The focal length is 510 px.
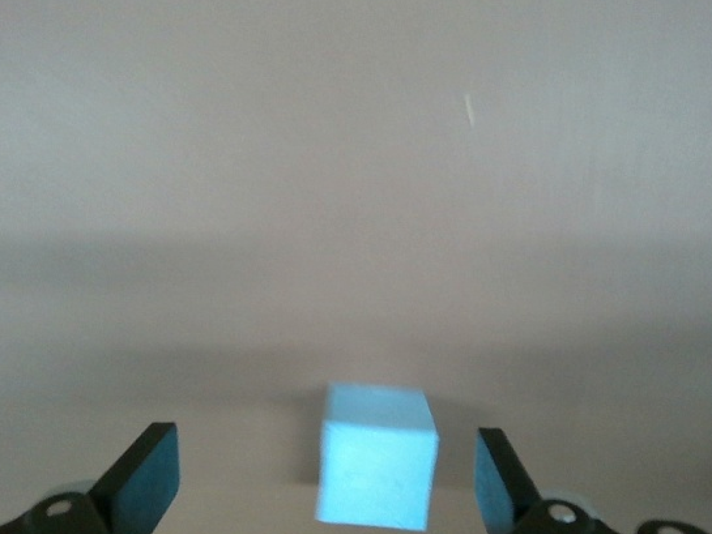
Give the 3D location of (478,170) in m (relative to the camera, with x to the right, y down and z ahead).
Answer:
(0.075, -0.059, 0.308)

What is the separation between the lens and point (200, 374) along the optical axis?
32.7 centimetres

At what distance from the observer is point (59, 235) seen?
1.035 feet

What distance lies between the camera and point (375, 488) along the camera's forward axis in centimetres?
27.8

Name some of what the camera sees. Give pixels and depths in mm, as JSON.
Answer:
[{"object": "blue block", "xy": [376, 456], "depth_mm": 276}]

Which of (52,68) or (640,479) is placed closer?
(52,68)

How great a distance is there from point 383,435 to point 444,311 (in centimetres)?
8.9

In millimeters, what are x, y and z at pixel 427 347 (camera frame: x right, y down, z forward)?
(46, 52, 324)

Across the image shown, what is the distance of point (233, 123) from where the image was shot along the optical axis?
0.31m

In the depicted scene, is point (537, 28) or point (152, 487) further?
point (537, 28)

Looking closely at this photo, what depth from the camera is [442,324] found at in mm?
322

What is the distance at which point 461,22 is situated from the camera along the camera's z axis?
29.7 centimetres

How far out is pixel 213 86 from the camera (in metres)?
0.30

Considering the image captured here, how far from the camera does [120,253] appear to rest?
317 millimetres

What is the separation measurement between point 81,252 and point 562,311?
1.002ft

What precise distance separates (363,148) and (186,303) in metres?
0.15

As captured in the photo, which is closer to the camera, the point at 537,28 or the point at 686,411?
the point at 537,28

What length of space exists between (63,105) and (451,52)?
0.24 meters
